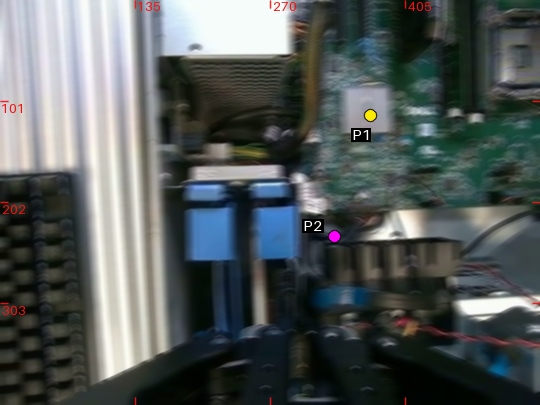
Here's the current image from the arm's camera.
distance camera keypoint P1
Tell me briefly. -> Somewhere near 30.1cm.
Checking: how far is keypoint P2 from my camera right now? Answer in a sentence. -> It's 29.8cm away.
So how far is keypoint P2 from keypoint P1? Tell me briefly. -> About 11.4cm apart.
